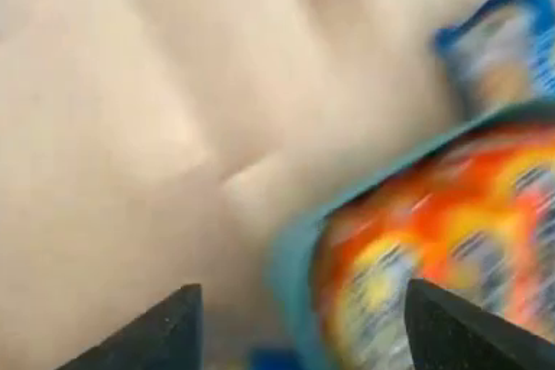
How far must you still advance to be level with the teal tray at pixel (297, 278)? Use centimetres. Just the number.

12.1

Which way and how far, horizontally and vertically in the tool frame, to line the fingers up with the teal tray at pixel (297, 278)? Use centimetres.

right by 0.7, then down by 5.5

